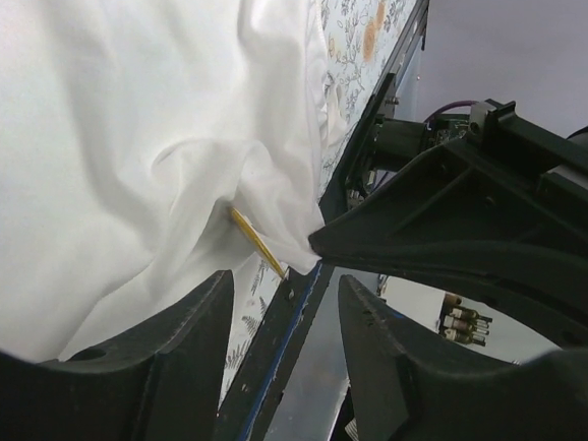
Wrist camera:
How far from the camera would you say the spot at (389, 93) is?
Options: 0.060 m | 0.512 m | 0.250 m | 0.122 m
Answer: 0.512 m
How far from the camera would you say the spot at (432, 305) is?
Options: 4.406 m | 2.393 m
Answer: 2.393 m
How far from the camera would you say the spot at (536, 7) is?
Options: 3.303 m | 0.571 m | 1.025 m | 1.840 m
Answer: 0.571 m
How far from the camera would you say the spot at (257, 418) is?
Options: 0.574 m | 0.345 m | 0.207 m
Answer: 0.345 m
